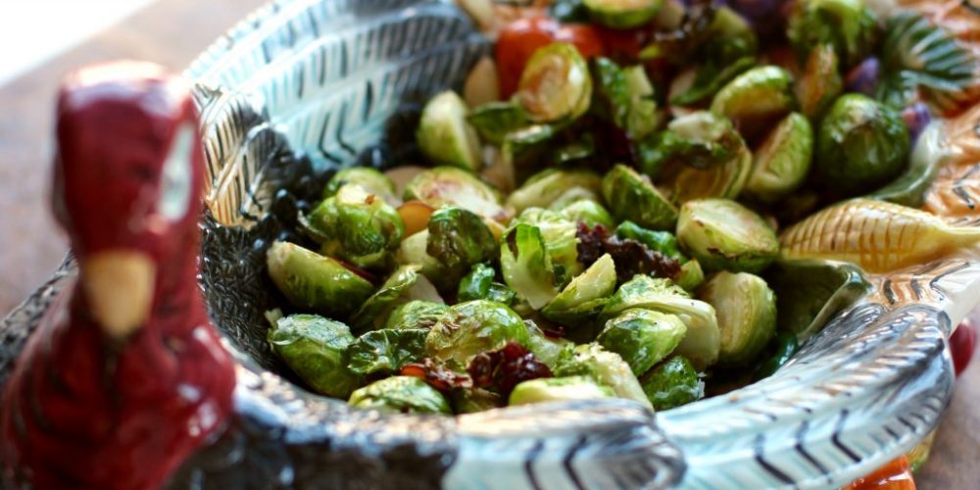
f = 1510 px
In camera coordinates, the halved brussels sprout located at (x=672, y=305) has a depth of 449 millimeters.
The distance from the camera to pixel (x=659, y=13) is 590 millimeters.
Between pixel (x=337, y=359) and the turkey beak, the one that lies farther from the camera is pixel (x=337, y=359).
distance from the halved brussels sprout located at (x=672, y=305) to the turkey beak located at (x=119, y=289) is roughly 180 millimeters
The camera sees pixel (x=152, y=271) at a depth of 334 millimeters.
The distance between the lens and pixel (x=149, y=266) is 333 millimeters.
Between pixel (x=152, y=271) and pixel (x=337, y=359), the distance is 108 millimeters.
